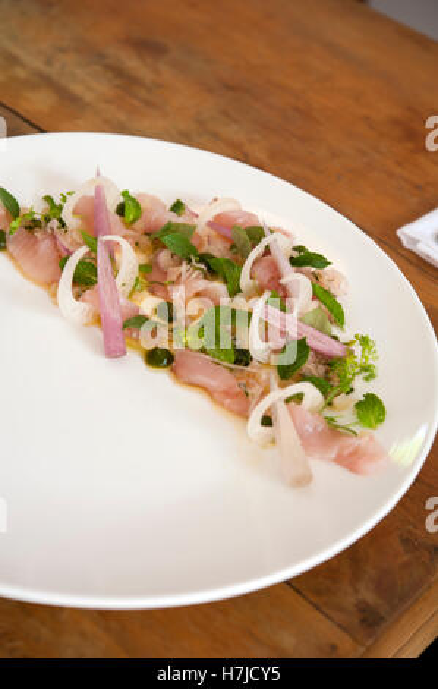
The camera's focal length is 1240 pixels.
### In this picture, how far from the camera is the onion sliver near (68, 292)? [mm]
598 mm.

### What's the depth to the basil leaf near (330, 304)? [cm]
60.1 cm.

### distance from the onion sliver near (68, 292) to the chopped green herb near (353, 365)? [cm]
14.2 cm.

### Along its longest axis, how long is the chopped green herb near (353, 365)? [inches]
1.4 in.

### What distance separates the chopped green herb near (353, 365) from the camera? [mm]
576 mm.

